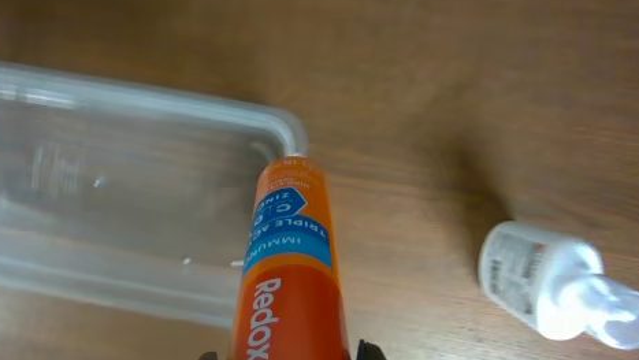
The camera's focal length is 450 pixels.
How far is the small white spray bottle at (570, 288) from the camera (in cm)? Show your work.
True size ≈ 5.9 cm
Edge pixels: (539, 333), (597, 250)
Size in the image = √((597 − 539)² + (333 − 250)²) = 101 px
Depth = focal length × true size ÷ size in the image = 450 × 5.9 ÷ 101 = 26.3 cm
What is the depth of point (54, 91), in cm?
36.7
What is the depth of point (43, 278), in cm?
38.5
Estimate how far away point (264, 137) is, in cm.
35.7
